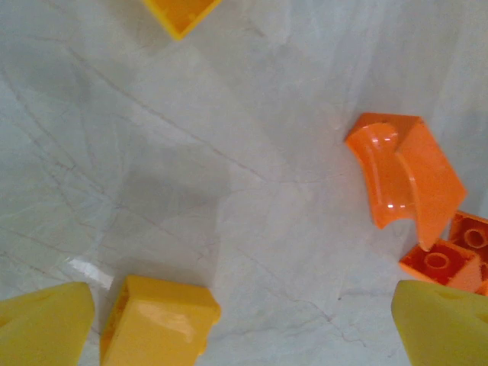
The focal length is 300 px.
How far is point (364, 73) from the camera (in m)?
0.14
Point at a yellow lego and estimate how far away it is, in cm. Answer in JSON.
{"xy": [162, 319], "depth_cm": 11.4}
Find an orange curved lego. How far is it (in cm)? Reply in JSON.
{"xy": [412, 182], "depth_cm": 13.4}
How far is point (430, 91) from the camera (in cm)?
16.9
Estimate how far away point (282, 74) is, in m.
0.13
